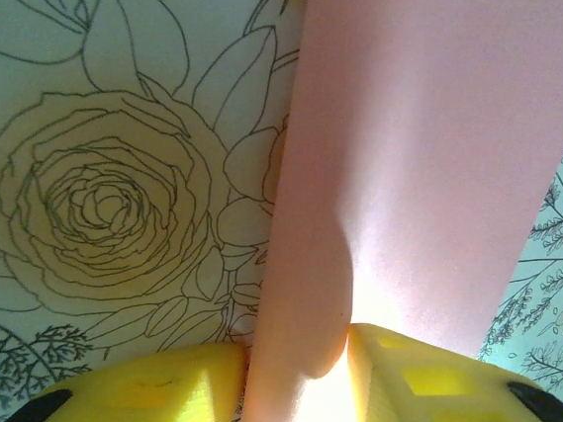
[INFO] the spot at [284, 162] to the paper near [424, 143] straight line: 3.3 centimetres.
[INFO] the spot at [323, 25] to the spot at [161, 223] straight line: 4.5 centimetres.
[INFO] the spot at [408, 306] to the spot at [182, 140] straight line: 7.5 centimetres.
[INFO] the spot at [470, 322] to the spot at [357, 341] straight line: 6.1 centimetres.
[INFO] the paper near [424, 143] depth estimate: 8.4 centimetres.
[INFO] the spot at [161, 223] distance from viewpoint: 7.0 centimetres.
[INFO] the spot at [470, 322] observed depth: 12.4 centimetres.
